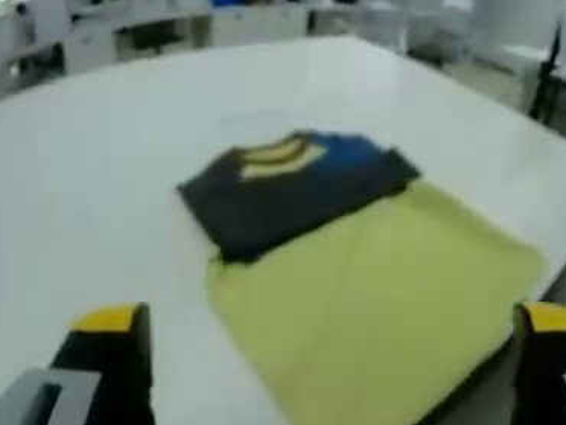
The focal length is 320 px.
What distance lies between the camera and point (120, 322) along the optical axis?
0.09 m

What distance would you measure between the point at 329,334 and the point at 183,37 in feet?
11.18

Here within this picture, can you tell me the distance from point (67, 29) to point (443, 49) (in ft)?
12.03

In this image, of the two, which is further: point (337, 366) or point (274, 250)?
point (274, 250)

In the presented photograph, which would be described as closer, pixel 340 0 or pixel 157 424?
pixel 157 424

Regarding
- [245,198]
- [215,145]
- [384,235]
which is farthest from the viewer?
[215,145]

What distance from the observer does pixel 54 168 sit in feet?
1.57

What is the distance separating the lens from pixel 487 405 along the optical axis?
0.708 ft

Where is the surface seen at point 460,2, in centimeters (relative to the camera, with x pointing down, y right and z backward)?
(-278.4, 231.5, -317.4)

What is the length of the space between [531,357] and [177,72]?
3.164ft

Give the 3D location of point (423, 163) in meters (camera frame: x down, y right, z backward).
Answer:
(-0.078, 0.233, -0.497)

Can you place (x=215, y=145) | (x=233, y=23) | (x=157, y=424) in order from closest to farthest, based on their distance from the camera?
(x=157, y=424) < (x=215, y=145) < (x=233, y=23)

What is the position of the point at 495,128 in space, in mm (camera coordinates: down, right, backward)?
(-184, 488, -614)

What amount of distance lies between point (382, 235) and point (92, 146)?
53.0cm

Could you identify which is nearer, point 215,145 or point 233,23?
point 215,145

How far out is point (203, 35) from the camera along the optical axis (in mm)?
2379

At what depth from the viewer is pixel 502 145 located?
55.6cm

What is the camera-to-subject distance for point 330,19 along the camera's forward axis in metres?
2.49

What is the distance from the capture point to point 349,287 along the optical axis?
1.056ft

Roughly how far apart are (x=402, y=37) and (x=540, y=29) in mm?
2662

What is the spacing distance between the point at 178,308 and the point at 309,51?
987 mm

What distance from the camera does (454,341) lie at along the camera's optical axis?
264 millimetres

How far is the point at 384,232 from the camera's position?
0.38 meters
